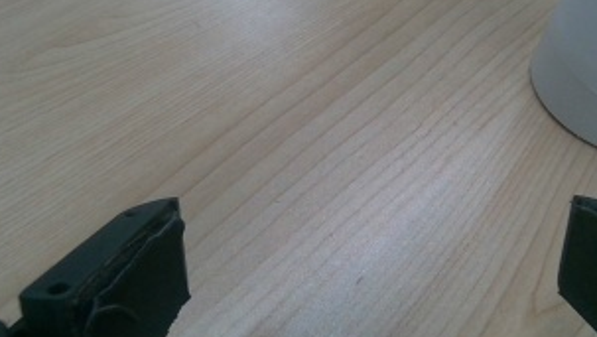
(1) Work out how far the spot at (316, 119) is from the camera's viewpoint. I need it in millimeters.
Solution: Approximately 181 mm.
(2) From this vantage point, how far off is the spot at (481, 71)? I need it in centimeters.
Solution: Approximately 18.9 cm.
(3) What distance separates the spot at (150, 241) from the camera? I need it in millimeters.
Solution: It's about 80 mm away.
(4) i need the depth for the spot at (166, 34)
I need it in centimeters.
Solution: Roughly 21.6 cm.
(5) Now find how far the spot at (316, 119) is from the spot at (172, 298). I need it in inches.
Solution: Somewhere around 4.3 in.
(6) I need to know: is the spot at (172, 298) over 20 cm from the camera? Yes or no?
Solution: no
